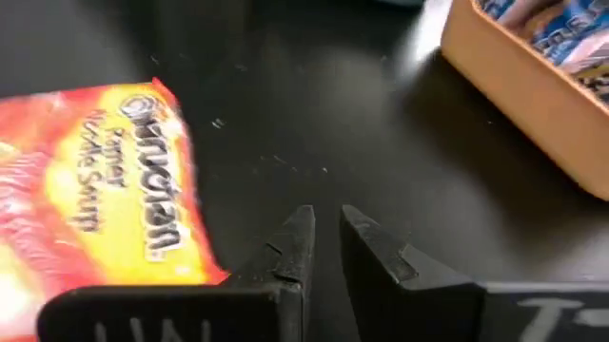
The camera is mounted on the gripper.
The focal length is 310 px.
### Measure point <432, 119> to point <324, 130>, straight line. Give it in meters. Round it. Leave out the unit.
0.08

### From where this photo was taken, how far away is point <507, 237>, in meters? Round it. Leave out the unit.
0.17

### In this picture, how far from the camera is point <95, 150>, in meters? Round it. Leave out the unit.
0.13

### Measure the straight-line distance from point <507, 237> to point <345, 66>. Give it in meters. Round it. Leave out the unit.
0.16

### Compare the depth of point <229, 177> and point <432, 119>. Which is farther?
point <432, 119>

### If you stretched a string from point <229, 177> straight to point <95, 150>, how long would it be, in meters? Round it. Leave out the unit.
0.06

